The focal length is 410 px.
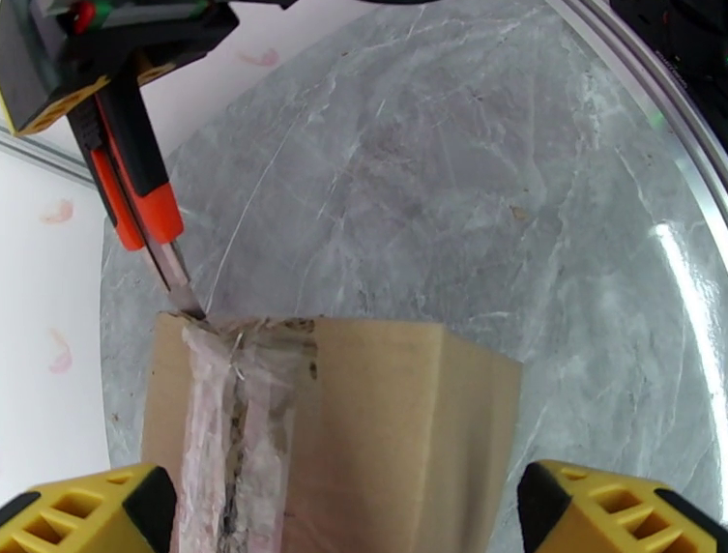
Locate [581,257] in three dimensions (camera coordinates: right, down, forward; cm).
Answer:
(14.0, -1.3, 23.3)

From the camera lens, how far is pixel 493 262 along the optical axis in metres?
0.263

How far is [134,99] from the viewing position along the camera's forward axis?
10.5 centimetres

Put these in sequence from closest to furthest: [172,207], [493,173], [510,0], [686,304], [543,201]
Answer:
[172,207]
[686,304]
[543,201]
[493,173]
[510,0]

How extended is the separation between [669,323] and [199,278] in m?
0.423

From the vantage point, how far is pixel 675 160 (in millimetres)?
208

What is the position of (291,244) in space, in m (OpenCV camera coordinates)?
(-0.063, -0.028, 0.353)

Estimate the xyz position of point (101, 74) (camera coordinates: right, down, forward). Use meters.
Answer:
(-0.069, -0.055, 0.079)

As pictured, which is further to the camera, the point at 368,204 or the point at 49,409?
the point at 49,409

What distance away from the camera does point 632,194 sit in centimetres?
22.2

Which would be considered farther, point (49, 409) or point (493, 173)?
point (49, 409)

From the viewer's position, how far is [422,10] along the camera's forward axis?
13.91 inches

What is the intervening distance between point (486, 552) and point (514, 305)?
0.549 ft

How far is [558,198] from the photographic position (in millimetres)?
249

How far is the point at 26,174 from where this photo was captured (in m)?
0.456

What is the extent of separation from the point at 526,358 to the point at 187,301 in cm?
19.7

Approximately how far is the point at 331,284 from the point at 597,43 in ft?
1.031

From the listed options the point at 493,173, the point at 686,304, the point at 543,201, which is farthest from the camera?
the point at 493,173

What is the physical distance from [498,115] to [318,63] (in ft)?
0.739

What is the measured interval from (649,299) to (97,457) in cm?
63.1

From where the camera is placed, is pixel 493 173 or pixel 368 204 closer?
pixel 493 173

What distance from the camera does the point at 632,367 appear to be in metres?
0.201

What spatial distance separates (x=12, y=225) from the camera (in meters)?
0.416
